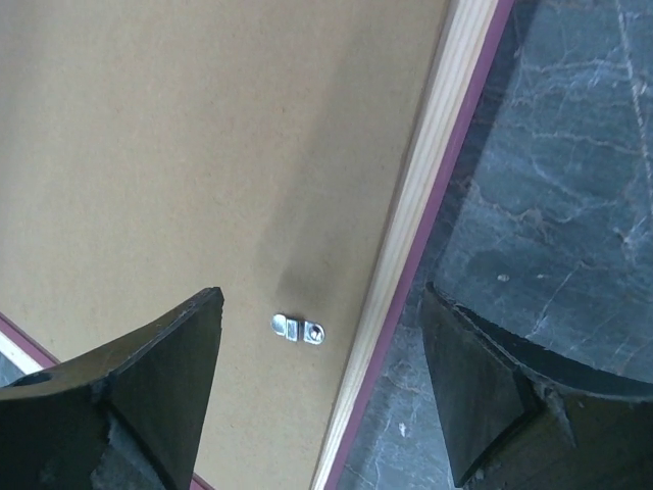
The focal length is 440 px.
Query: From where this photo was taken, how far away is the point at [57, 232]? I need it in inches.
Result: 9.8 in.
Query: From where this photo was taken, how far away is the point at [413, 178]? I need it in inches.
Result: 5.6 in.
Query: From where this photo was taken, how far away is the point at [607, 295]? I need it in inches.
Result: 5.4 in.
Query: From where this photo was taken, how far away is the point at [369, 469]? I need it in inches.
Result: 7.4 in.
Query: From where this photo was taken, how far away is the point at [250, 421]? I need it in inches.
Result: 7.6 in.
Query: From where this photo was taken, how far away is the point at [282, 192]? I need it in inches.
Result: 6.6 in.
